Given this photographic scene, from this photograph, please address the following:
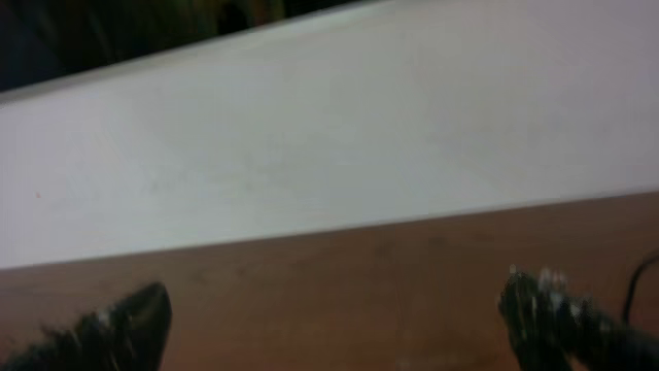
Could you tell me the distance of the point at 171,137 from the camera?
2.050 ft

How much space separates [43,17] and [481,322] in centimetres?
88.0

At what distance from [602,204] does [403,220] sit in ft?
1.069

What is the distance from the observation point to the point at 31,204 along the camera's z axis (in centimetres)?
72.5

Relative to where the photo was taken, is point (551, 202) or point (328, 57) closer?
point (328, 57)

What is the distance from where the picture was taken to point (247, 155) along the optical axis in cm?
61.8

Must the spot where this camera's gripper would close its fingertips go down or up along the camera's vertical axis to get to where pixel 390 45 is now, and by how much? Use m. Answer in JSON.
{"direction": "up", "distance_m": 0.252}

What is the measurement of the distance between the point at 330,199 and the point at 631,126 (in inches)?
19.84

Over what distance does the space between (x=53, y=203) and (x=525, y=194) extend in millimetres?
952

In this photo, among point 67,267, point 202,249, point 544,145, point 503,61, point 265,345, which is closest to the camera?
point 265,345

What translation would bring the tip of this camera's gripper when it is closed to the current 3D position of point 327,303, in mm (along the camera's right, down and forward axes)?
(2, 131, 369)

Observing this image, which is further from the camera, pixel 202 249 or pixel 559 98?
pixel 202 249

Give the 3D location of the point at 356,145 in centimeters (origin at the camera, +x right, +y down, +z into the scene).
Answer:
(5.3, -6.7, 58.8)

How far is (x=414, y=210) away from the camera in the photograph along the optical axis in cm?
61.9

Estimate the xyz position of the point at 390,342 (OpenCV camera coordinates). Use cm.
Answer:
(7.4, 18.1, 38.1)

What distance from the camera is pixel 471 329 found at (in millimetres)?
375

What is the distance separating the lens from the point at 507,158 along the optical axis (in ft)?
1.854

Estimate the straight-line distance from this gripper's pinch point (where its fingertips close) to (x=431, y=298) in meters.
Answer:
0.382

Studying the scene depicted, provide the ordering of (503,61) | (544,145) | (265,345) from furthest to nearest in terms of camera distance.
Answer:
(544,145) → (503,61) → (265,345)

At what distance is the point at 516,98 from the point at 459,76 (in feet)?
0.320

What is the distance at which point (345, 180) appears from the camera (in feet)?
2.013

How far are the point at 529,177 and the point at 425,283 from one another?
0.284 metres

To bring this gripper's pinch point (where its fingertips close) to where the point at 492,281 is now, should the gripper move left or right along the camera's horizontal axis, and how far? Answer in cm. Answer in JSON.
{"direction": "right", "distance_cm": 21.8}

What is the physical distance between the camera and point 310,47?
1.771 feet

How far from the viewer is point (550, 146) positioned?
550mm

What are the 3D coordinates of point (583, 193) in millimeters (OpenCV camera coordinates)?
(444, 16, 572)

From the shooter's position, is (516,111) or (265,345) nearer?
(265,345)
